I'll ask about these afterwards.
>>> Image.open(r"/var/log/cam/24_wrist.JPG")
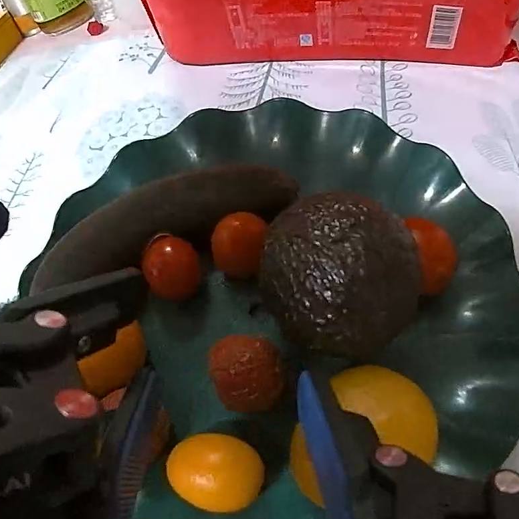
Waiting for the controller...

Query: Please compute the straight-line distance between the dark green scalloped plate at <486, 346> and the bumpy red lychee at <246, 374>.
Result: about 10.1 centimetres
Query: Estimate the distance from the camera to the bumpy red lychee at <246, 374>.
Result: about 14.4 centimetres
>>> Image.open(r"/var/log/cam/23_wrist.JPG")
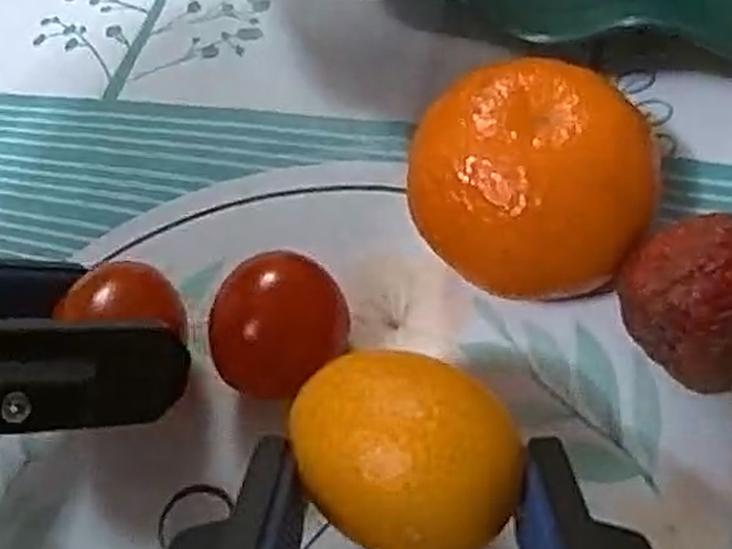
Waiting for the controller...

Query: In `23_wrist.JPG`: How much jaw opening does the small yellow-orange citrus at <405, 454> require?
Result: about 3.4 centimetres
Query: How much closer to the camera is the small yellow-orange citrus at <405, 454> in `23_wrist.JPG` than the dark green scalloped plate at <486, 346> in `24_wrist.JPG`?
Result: 4.2 centimetres
